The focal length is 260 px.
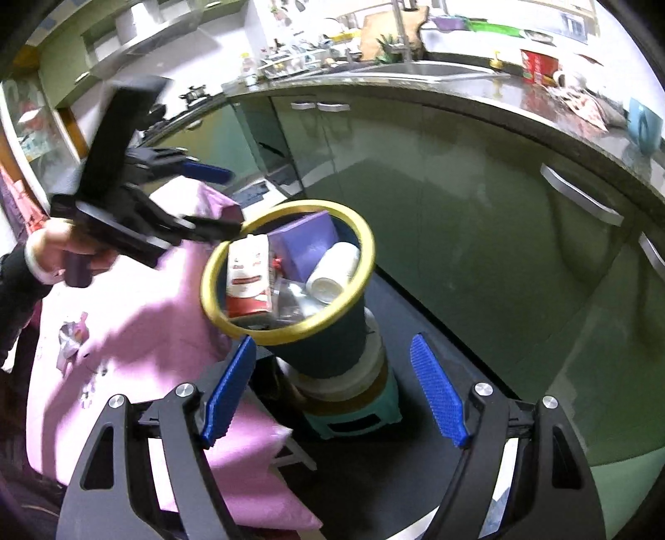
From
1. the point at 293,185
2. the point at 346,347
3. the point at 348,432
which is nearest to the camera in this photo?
the point at 346,347

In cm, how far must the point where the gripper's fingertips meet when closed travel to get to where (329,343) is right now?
22.0

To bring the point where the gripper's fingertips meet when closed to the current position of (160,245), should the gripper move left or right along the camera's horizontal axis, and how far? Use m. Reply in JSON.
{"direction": "left", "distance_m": 0.115}

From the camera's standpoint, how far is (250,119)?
129.7 centimetres

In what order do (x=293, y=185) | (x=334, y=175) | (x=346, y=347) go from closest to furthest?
1. (x=346, y=347)
2. (x=334, y=175)
3. (x=293, y=185)

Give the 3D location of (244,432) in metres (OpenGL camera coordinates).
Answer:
(-0.087, -0.158, -0.211)

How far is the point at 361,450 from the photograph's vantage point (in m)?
0.658

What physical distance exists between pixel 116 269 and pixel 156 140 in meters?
1.605

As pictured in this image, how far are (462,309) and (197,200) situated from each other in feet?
2.281

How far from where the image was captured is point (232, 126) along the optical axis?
5.144 ft

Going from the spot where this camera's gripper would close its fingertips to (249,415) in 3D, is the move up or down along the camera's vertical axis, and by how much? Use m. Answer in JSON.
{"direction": "down", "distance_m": 0.118}

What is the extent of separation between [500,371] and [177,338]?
31.33 inches

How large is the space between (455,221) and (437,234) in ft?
0.293

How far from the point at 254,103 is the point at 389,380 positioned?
4.487 feet

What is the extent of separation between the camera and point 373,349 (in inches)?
18.87

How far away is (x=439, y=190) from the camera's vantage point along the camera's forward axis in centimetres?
47.8

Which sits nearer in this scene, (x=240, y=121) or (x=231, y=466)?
(x=231, y=466)

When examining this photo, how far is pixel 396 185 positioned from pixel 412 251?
0.210 metres

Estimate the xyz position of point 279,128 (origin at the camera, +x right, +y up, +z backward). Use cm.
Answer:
(-23.8, 67.5, -102.7)

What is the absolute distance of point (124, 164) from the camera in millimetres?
163

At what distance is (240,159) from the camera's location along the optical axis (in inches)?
69.71

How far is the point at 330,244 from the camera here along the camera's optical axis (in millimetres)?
351

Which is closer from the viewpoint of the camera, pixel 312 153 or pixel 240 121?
pixel 312 153

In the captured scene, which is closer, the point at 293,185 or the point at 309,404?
the point at 309,404

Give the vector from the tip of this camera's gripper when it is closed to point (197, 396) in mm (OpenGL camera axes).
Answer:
(-44, -2, 62)

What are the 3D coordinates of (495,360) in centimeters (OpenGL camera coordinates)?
(47.7, -24.9, -60.7)

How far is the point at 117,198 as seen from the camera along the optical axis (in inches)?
5.50
